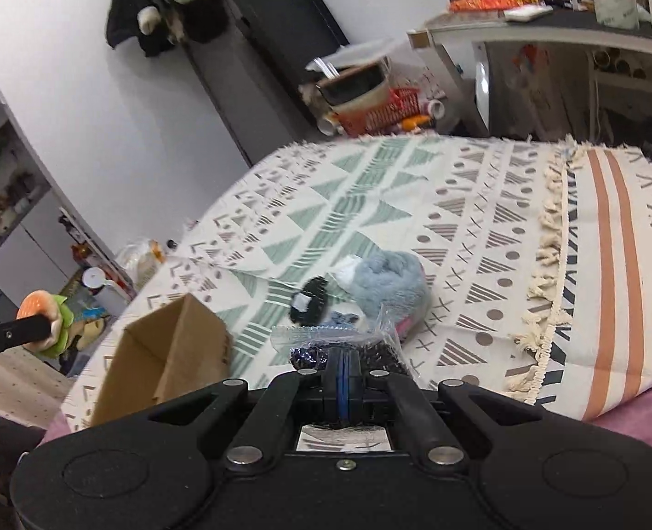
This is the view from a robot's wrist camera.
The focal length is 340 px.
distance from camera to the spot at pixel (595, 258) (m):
0.301
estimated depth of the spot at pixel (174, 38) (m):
1.173
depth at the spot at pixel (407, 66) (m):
0.768
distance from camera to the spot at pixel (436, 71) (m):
0.577
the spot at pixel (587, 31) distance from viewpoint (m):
0.309
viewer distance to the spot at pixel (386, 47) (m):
0.739
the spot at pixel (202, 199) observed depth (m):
1.725
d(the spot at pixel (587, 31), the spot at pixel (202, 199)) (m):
1.759
